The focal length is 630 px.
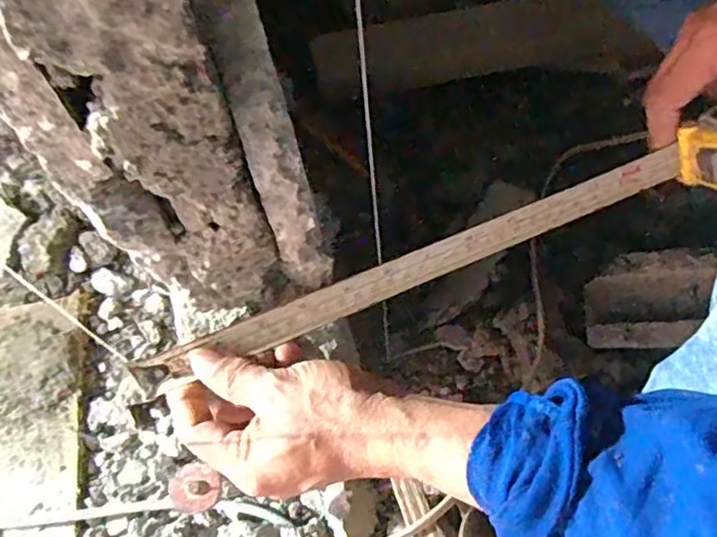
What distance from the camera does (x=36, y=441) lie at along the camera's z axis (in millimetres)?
658

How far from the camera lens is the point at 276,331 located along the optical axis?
35.8 centimetres

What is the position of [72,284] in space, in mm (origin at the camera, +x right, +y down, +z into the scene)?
(-308, 21, 735)

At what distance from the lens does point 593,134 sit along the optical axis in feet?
2.399

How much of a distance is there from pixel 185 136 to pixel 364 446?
157 mm

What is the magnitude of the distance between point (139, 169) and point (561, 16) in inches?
25.20

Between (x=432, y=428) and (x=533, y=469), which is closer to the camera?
(x=533, y=469)

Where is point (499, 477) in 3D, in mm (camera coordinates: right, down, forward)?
(62, 91, 260)

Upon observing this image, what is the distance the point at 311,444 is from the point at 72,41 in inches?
7.37

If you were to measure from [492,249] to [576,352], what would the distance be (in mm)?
275

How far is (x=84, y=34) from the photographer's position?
0.204m

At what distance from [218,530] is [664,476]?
1.496ft

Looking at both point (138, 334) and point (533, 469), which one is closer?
point (533, 469)

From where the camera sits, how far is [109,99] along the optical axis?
8.72 inches

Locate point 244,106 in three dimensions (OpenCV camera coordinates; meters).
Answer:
(-0.042, -0.061, 0.256)

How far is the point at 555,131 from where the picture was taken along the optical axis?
0.738 m

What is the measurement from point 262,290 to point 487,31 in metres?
0.524

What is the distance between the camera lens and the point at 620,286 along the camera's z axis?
1.941 feet

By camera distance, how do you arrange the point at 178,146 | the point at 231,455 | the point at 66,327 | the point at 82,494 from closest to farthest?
the point at 178,146, the point at 231,455, the point at 82,494, the point at 66,327

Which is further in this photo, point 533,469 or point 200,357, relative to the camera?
point 200,357

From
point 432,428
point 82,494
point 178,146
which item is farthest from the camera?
point 82,494

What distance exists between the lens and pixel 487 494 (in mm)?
263

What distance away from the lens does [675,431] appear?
0.739 feet
